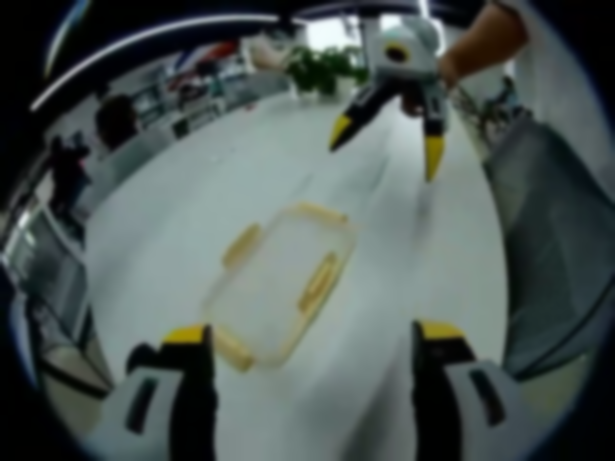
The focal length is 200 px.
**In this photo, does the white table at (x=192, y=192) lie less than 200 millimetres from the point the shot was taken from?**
no

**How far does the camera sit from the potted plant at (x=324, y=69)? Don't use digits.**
six hundred seventeen millimetres

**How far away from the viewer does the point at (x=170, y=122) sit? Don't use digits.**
one thousand nine hundred seventy-one millimetres

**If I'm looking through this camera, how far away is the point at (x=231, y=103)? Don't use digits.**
two thousand one hundred forty-seven millimetres

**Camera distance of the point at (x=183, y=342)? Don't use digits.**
sixty-nine millimetres

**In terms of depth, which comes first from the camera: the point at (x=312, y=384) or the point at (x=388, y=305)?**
the point at (x=312, y=384)

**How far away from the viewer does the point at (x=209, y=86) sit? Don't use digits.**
three thousand six millimetres

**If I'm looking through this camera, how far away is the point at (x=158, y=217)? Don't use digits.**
three hundred twenty-four millimetres

